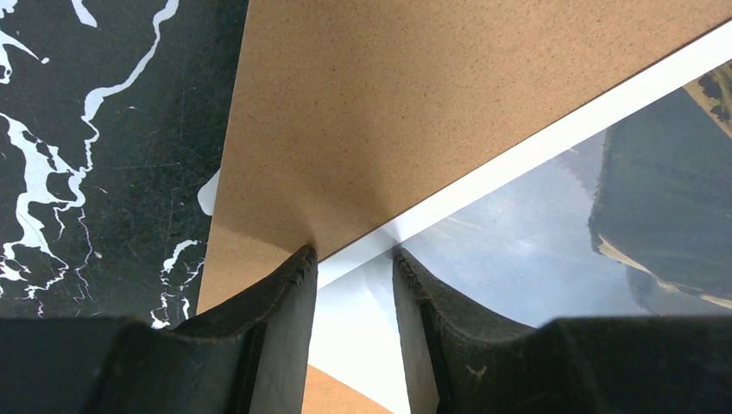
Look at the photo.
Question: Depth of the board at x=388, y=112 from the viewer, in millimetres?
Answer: Its depth is about 112 millimetres.

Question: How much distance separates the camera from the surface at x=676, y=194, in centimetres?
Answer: That's 13.2 centimetres.

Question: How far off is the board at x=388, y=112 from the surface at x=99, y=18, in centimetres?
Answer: Straight line: 8.1 centimetres.

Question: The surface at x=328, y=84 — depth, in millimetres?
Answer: It's roughly 106 millimetres from the lens.

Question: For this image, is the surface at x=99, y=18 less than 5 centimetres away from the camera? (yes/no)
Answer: no

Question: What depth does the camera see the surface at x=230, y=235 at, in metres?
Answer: Estimated at 0.142 metres.

